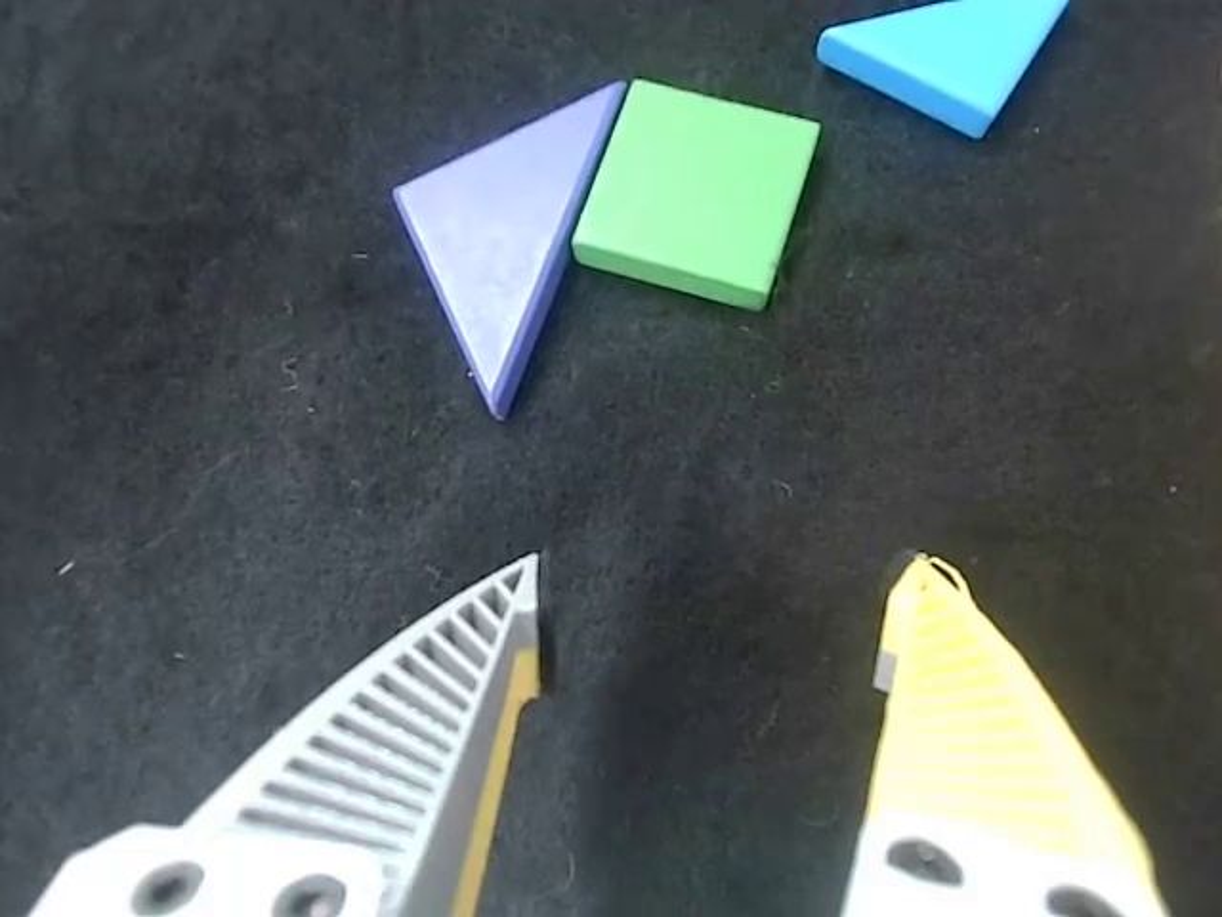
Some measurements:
A gripper closing on the green square needs an opening of about 3.7 centimetres.
The purple triangle at 489,249 lies at a distance from the green square at 695,191 of about 3.9 centimetres.
The range from the camera to the blue triangle at 955,50 is 16.1 centimetres.
